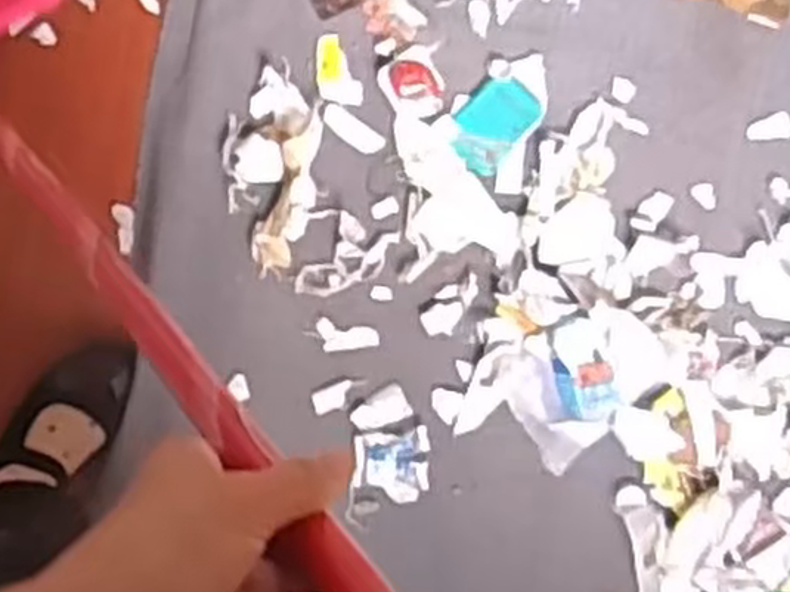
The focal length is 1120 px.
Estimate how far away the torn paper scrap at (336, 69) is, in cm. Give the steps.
Edge pixels: (320, 36), (354, 106)
Actual size ≈ 9.1 cm
Apparent size = √((354 - 320)² + (106 - 36)²) = 78 px
Depth = focal length × actual size / apparent size = 1120 × 9.1 / 78 = 130.7 cm
